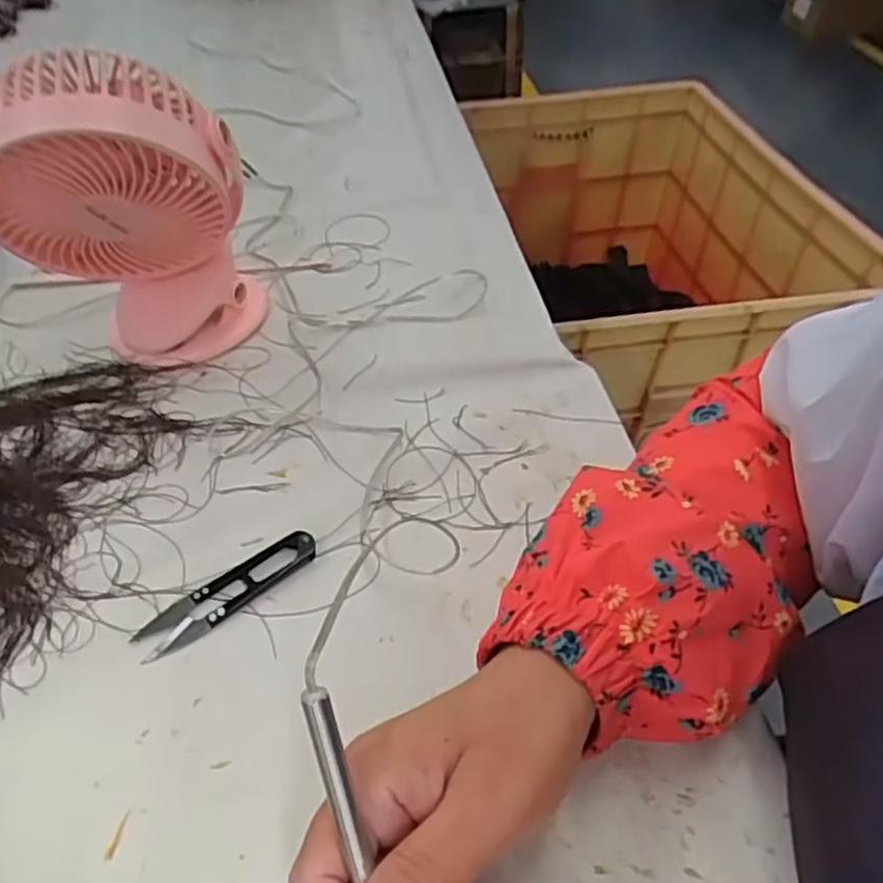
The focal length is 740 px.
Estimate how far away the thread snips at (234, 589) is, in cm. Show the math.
Opposite edges: (144, 660), (316, 545)
True span ≈ 10.4 cm
Apparent span = √((316 - 144)² + (660 - 545)²) = 207 px
Distance = focal length × true span / apparent span = 740 × 10.4 / 207 = 37.2 cm
